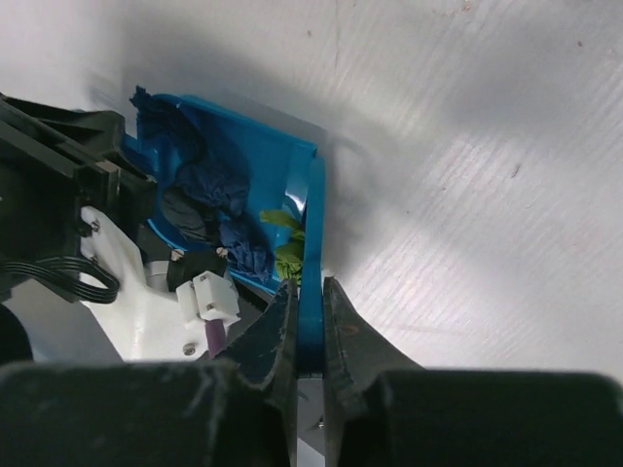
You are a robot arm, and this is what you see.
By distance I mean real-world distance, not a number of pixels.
the spot at x=61, y=350–the spot at x=585, y=113 distance: 697 millimeters.
the spot at x=538, y=368 z-depth: 237 millimeters.
the spot at x=369, y=228 depth estimate: 244 millimeters.
the spot at x=585, y=113 depth: 165 millimeters.
the spot at x=348, y=244 range from camera: 257 millimeters.
farther from lens, the spot at x=61, y=350 or the spot at x=244, y=202: The spot at x=61, y=350.
